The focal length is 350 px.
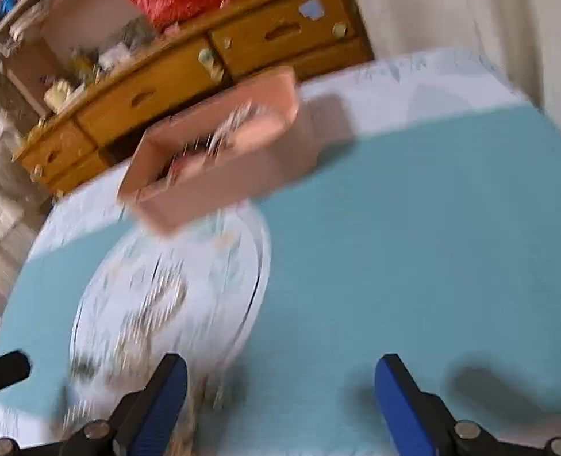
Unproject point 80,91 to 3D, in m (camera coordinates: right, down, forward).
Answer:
(-0.648, -0.465, 0.960)

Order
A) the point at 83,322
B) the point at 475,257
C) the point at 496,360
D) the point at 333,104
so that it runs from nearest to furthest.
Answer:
the point at 496,360 → the point at 475,257 → the point at 83,322 → the point at 333,104

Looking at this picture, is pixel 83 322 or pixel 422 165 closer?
pixel 422 165

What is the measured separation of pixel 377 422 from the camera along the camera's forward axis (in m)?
0.135

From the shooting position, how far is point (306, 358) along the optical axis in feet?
0.562

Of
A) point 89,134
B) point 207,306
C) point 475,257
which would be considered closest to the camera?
point 475,257

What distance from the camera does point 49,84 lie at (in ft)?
3.729

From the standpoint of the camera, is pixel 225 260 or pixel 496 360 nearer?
pixel 496 360

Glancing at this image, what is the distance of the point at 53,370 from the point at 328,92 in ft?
1.256

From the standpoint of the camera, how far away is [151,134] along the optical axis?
0.360 metres

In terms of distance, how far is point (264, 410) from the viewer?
16.1cm

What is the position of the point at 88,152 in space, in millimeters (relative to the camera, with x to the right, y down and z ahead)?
(-613, -259, 997)

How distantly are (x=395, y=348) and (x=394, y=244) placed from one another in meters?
0.063

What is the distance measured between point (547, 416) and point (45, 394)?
1.179 feet

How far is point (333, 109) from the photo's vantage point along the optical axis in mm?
322

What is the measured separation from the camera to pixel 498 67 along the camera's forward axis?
27.3 cm

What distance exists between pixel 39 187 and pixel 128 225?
1152mm

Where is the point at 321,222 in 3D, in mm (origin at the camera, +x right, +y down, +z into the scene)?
(27, -4, 231)

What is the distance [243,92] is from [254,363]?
26.0 cm

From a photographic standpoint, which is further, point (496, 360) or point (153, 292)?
point (153, 292)

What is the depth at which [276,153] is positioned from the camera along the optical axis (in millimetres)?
246

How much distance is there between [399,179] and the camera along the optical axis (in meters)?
0.228

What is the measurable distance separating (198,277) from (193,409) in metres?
0.097
